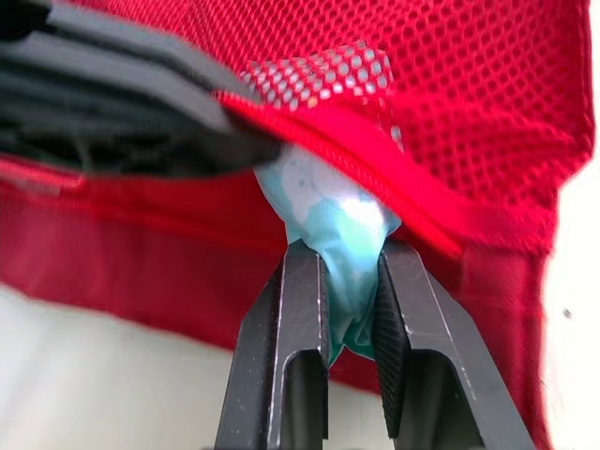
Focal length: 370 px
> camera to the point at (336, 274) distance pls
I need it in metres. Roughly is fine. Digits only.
0.08
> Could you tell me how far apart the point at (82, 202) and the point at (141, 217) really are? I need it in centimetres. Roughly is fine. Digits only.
3
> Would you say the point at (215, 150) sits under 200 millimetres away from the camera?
Yes
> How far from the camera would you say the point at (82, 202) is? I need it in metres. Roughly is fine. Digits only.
0.14
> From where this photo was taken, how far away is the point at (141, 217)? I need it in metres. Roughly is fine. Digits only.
0.13
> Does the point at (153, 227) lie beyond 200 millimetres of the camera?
No
